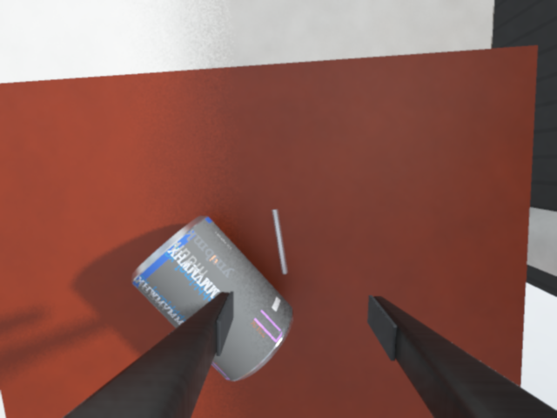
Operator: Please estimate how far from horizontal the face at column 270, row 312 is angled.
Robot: 56 deg
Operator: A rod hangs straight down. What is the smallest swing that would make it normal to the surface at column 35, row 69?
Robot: 0 deg
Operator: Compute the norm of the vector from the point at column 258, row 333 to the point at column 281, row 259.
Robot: 7 centimeters
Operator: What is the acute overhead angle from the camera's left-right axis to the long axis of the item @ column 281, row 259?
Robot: 81 deg
